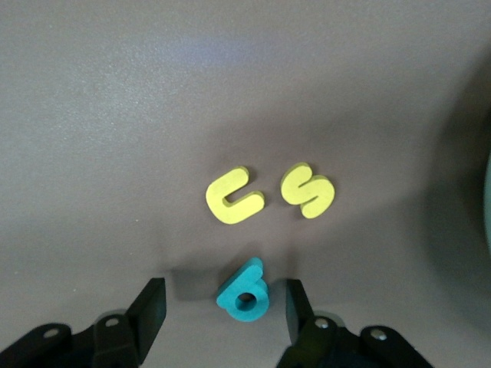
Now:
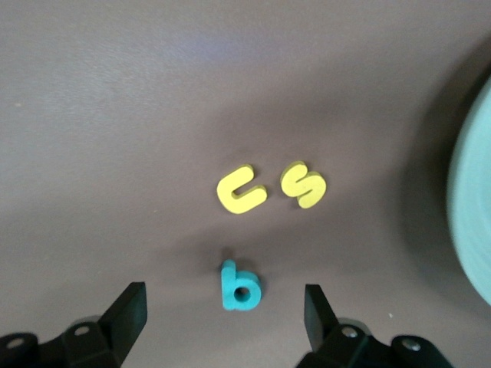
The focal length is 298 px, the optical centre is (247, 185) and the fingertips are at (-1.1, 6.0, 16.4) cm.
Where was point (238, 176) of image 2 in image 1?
[231, 180]
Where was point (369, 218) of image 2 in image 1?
[386, 231]
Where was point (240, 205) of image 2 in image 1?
[233, 213]
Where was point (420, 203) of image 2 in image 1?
[449, 215]
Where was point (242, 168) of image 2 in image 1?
[235, 170]
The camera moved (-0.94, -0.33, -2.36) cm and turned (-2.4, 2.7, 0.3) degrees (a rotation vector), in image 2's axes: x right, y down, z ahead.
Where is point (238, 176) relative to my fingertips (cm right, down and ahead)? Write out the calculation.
Same point in image 1: (231, 180)
Lens distortion: small
With the camera's turn undone = (231, 180) rotated by (2.4, -2.7, -0.3) degrees = (217, 168)
Disparity in x = 217 - 238 = -21 px
Pixels from centre = 217 - 247 = -30 px
Depth = (focal length * move right - pixels from centre * move ahead) / disparity = (298 * (-0.94) - (-30) * (-2.36)) / (-21) = (-280.12 - 70.8) / (-21) = -350.92 / (-21) = 16.7 cm
Right of the camera = (x - centre x) * depth / focal length = (238 - 247) * 16.7 / 298 = -0.5 cm
Down from the camera = (y - centre y) * depth / focal length = (176 - 185) * 16.7 / 298 = -0.5 cm
Offset = (right, down, depth) - fingertips = (-0.5, -0.5, 16.7) - (-1.1, 6.0, 16.4) = (0.6, -6.5, 0.3) cm
Is that point where the fingertips would close? no
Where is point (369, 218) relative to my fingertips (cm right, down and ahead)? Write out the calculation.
Same point in image 1: (386, 231)
Lens distortion: small
With the camera's turn undone = (386, 231) rotated by (2.4, -2.7, -0.3) degrees = (369, 217)
Disparity in y = 217 - 218 = -1 px, too small to triangulate
Estimated depth: about 17.4 cm
Right of the camera = (x - centre x) * depth / focal length = (369 - 247) * 17.4 / 298 = 7.1 cm
Down from the camera = (y - centre y) * depth / focal length = (218 - 185) * 17.4 / 298 = 1.9 cm
Offset = (right, down, depth) - fingertips = (7.1, 1.9, 17.4) - (-1.1, 6.0, 16.4) = (8.2, -4.1, 1.0) cm
Is that point where the fingertips would close? no
